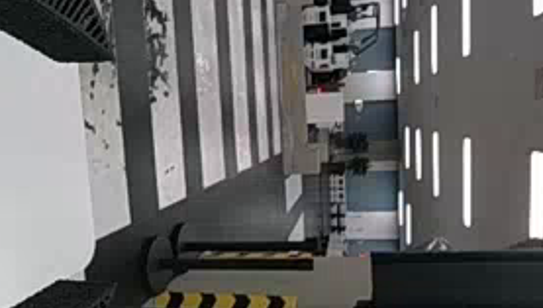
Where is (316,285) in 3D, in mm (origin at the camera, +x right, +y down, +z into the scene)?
(259, 761, 2440)

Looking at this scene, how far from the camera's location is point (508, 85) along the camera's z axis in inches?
173.29

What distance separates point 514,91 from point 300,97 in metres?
3.996

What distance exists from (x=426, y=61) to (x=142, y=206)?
819.5cm

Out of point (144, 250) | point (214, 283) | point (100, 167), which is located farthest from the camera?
point (214, 283)

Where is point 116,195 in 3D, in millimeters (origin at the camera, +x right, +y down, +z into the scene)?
(-743, 198, 2023)

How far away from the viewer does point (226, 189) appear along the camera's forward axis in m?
3.737

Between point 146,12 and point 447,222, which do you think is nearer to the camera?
point 146,12

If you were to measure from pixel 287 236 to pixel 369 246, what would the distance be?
27.494 feet

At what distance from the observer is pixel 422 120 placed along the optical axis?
32.347ft

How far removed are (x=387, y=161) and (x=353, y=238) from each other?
282.4 cm

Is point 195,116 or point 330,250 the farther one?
point 330,250

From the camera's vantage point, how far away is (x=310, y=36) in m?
9.163

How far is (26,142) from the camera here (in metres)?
0.499

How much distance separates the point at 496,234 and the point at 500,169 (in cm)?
76.6

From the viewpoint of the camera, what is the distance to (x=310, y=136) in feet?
31.143

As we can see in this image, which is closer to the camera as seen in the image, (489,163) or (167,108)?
(167,108)

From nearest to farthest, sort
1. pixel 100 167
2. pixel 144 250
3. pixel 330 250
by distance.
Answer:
pixel 100 167 → pixel 144 250 → pixel 330 250

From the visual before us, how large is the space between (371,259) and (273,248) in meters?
1.187

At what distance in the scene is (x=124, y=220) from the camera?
207.9 centimetres

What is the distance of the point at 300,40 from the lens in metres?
8.060

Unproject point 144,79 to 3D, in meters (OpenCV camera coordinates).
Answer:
(-0.700, -0.408, 2.340)

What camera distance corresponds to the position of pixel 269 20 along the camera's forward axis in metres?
5.888
